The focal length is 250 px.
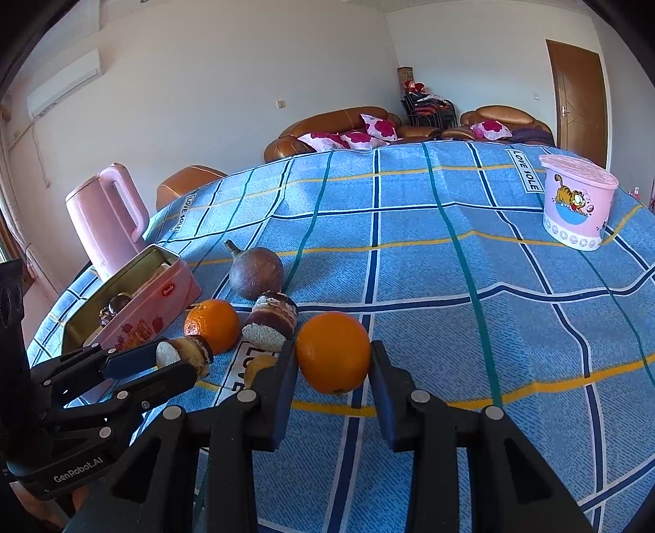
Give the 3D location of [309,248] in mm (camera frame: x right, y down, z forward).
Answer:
(-19, -19, 265)

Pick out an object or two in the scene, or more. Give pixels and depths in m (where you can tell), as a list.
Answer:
- pink lidded bucket [577, 204]
- pink kettle [108, 217]
- tin [163, 303]: 0.216 m

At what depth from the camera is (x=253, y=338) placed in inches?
6.36

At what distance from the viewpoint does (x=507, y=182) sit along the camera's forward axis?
10.64 inches

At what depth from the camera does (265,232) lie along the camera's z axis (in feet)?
1.010

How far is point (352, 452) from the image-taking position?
101mm

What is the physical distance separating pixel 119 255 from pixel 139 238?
0.059 m

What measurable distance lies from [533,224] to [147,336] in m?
0.438

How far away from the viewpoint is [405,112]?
326.9 cm

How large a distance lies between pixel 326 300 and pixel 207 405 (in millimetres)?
121

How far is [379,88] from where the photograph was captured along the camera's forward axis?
3.104 m

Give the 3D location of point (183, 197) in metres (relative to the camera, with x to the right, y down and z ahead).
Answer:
(-0.324, -0.160, 0.489)

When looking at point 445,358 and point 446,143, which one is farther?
point 446,143

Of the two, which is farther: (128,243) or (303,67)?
(303,67)

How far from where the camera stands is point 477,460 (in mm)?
48

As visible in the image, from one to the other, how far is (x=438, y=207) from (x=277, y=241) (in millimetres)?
195

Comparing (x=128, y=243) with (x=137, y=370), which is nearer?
(x=137, y=370)

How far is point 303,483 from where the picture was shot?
0.298 ft
